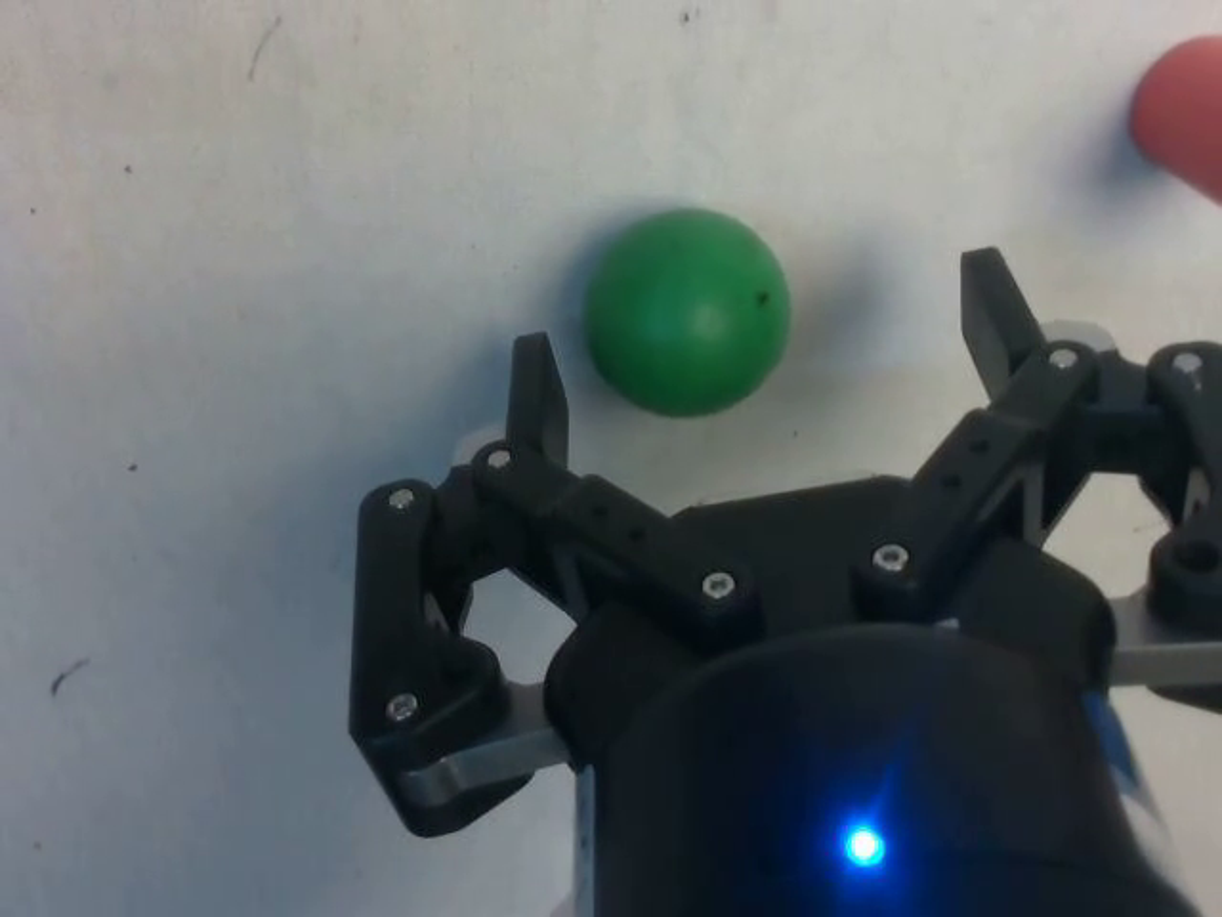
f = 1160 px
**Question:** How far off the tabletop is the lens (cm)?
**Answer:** It's 23.5 cm up.

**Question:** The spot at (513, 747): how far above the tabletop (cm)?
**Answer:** It's 13.4 cm up.

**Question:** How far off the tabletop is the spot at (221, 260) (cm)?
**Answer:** It's 0.0 cm up.

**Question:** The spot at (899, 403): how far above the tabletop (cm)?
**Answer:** It's 0.0 cm up.

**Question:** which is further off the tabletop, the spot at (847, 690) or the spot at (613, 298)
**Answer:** It's the spot at (847, 690).

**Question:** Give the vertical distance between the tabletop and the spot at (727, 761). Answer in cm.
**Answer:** Its height is 16.2 cm.

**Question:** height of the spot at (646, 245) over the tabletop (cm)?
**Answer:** Its height is 2.2 cm.

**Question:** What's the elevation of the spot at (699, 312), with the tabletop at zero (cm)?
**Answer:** Its height is 3.5 cm.

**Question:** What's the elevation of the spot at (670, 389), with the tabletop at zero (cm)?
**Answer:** Its height is 3.6 cm.

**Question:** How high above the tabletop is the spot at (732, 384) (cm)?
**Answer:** Its height is 3.5 cm.

